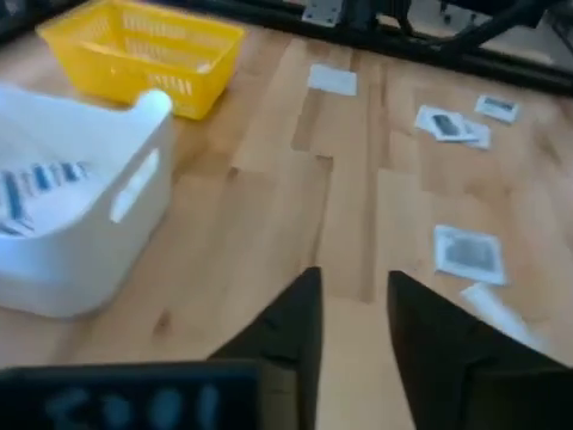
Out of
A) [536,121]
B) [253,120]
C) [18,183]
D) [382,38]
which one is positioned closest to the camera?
[18,183]

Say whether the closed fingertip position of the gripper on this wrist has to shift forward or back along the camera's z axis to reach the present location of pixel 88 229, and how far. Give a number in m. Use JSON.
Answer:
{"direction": "forward", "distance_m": 0.087}

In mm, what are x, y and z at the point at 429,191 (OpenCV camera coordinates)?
(134, -22, 351)

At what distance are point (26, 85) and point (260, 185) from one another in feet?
0.832

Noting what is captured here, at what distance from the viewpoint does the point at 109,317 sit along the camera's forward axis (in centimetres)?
23.6

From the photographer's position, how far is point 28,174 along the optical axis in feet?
0.972

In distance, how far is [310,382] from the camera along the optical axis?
7.7cm

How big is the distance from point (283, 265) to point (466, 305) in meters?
0.134

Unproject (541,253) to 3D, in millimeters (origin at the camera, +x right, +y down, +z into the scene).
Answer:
(218, 33, 309)

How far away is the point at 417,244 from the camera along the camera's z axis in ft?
0.993

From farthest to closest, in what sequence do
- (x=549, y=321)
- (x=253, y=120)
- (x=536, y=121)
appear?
(x=536, y=121), (x=253, y=120), (x=549, y=321)

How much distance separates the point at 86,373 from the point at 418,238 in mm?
298

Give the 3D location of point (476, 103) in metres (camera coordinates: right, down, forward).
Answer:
(0.253, -0.149, 0.491)

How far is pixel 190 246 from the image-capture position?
10.96 inches

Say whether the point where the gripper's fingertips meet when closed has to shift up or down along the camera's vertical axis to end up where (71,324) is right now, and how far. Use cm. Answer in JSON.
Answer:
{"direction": "down", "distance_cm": 4.2}

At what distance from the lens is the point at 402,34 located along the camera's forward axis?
572mm

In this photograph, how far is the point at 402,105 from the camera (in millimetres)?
461

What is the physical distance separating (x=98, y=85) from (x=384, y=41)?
38.5 cm

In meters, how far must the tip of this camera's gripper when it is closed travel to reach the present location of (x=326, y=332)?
0.144

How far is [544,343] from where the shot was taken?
0.249 meters

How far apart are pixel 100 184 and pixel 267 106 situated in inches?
7.61

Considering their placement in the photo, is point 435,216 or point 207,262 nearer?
point 207,262

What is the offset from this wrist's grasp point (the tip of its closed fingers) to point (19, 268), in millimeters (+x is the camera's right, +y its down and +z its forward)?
(-143, 5, 82)

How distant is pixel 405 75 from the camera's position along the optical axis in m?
0.522

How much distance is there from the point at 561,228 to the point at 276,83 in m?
0.339

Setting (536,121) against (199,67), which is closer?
(199,67)

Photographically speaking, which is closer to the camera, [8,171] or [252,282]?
[252,282]
